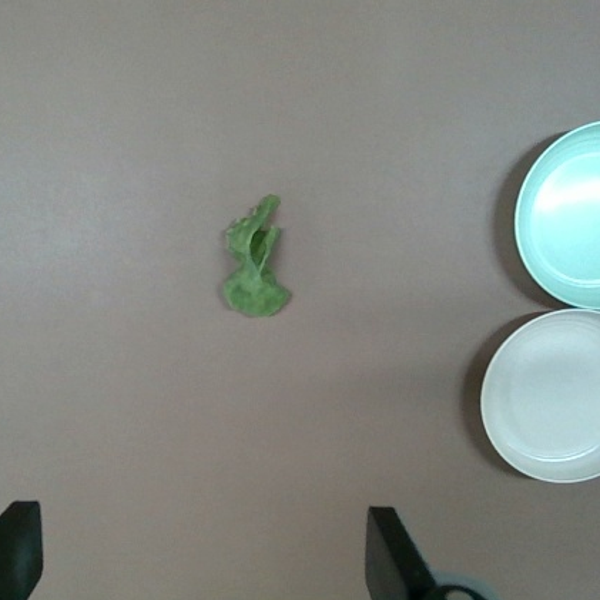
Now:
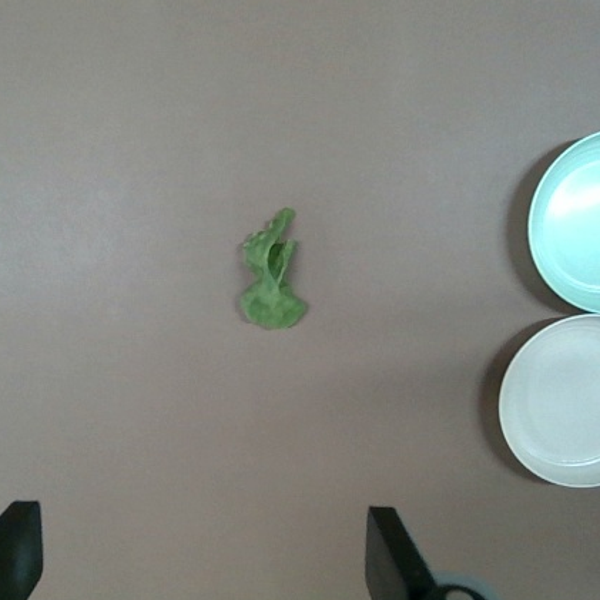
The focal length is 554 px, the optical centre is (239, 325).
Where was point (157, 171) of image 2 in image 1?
[141, 155]
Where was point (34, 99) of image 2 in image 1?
[18, 78]
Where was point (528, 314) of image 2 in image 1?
[513, 307]
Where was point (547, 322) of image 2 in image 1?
[532, 316]
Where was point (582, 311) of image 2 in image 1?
[567, 305]
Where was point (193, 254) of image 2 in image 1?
[176, 239]
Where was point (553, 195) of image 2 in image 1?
[541, 188]
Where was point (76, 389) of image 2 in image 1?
[56, 374]
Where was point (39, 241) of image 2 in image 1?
[21, 223]
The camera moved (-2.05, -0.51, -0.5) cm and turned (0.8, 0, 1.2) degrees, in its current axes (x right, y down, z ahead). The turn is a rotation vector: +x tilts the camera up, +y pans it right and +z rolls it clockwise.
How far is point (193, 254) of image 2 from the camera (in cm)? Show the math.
In image 1: (176, 239)
Lens distortion: small
Corrected for the turn = (176, 239) rotated by (-0.8, 0, -1.2) degrees = (174, 248)
Shift in x = 174 - 193 = -19 px
Pixels from centre = 174 - 239 = -65 px
Depth = (focal length * move right - pixels from centre * move ahead) / shift = (554 * (-2.05) - (-65) * (-0.5)) / (-19) = (-1135.7 - 32.5) / (-19) = -1168.2 / (-19) = 61.5 cm
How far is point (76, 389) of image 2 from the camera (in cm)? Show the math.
In image 1: (56, 374)
Lens distortion: small
Corrected for the turn = (56, 374) rotated by (-0.8, 0, -1.2) degrees = (57, 386)
Shift in x = 57 - 76 = -19 px
Pixels from centre = 57 - 239 = -182 px
Depth = (focal length * move right - pixels from centre * move ahead) / shift = (554 * (-2.05) - (-182) * (-0.5)) / (-19) = (-1135.7 - 91) / (-19) = -1226.7 / (-19) = 64.6 cm
